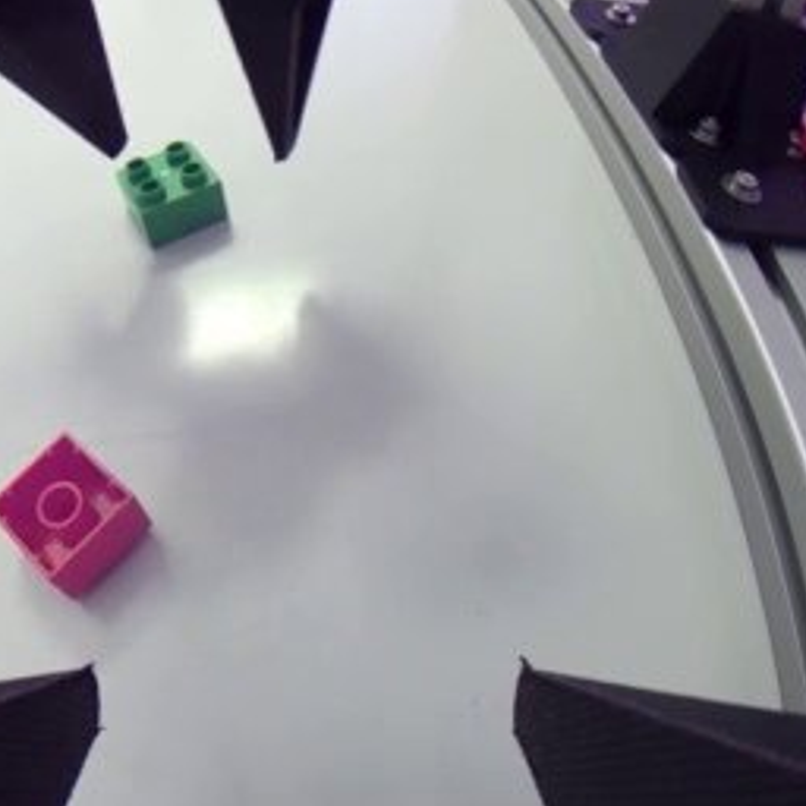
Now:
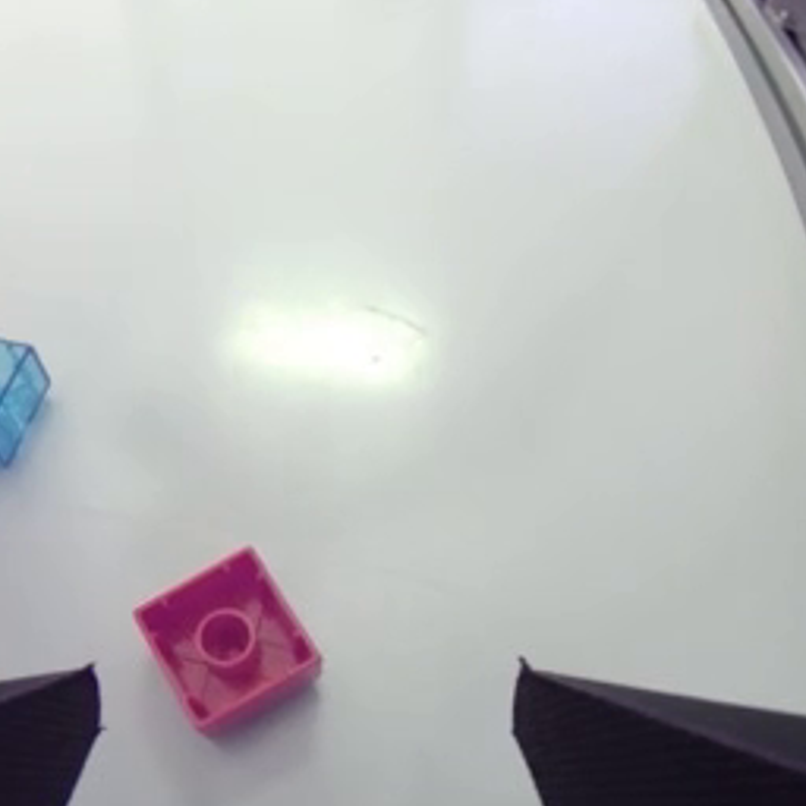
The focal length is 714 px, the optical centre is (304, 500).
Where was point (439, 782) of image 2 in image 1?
[277, 589]
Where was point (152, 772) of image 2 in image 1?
[40, 646]
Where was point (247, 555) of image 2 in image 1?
[66, 439]
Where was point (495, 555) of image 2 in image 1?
[286, 396]
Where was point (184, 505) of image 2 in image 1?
[27, 432]
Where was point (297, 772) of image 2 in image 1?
[155, 612]
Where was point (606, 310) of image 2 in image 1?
[356, 186]
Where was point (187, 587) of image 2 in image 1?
[25, 476]
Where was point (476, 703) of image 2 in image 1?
[294, 516]
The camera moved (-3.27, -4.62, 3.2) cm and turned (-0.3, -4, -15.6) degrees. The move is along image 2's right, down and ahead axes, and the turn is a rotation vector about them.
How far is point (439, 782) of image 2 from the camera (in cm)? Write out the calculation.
Match in image 1: (277, 589)
Lens distortion: too large to triangulate
Depth by eye ≈ 16.1 cm
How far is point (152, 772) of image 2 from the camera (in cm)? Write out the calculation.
Match in image 1: (40, 646)
Lens distortion: too large to triangulate
Depth by eye ≈ 16.3 cm
